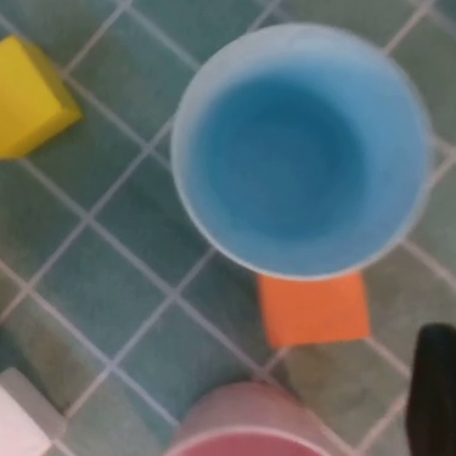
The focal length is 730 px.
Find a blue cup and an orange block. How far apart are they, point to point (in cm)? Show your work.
Blue cup: pixel (302, 152), depth ~ 29.8 cm
Orange block: pixel (326, 310), depth ~ 26.0 cm
Offset in the image plane ~ 5.7 cm
Depth offset = 29.8 - 26.0 = 3.8 cm
Total distance = sqrt(offset in the image plane**2 + depth offset**2) = sqrt(5.7**2 + 3.8**2) = 6.9 cm
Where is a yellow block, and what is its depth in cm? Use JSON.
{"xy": [12, 100], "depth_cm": 27.3}
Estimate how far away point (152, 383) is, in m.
0.300
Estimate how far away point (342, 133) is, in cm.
29.1
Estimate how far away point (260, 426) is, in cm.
22.8
